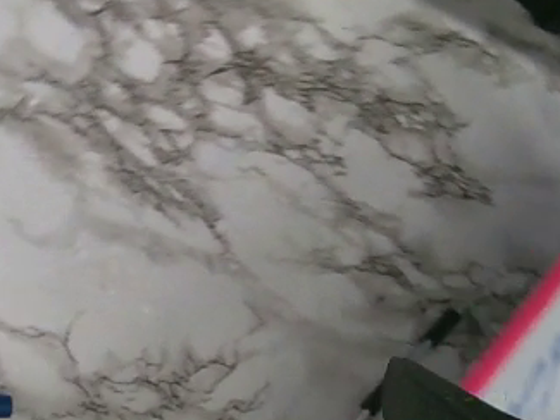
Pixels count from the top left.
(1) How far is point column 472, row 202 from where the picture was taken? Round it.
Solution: Looks like 18 inches.
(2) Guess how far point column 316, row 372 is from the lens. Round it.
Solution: The depth is 15 inches.
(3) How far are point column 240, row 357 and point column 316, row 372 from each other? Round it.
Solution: Approximately 2 inches.
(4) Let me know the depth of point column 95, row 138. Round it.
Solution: 13 inches, roughly.
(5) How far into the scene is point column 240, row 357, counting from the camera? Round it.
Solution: Somewhere near 14 inches.
